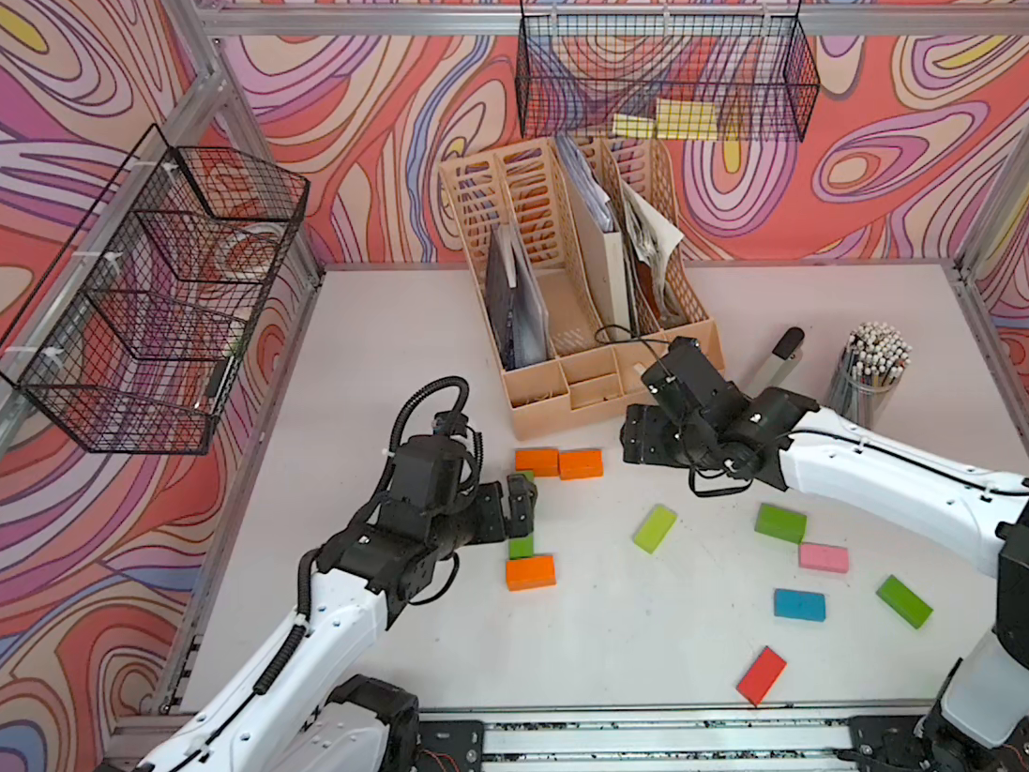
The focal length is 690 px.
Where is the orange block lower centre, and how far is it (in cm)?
(534, 573), 89.0 cm
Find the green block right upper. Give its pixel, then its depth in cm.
(774, 520), 90.5 cm
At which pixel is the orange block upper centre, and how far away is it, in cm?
(581, 464), 96.8 cm
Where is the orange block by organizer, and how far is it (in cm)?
(543, 461), 96.3 cm
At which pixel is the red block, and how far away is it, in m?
(764, 670), 0.803 m
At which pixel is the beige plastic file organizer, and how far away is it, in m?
(564, 259), 1.192 m
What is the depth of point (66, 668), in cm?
70.1
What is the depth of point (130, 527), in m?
0.81
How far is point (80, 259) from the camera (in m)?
0.71
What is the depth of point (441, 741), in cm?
75.2
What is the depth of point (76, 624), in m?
0.72
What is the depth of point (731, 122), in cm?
105.8
